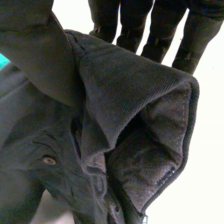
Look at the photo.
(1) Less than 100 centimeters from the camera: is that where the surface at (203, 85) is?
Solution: Yes
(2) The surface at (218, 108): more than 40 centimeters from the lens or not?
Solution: Yes
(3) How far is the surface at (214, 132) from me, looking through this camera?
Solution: ~64.9 centimeters
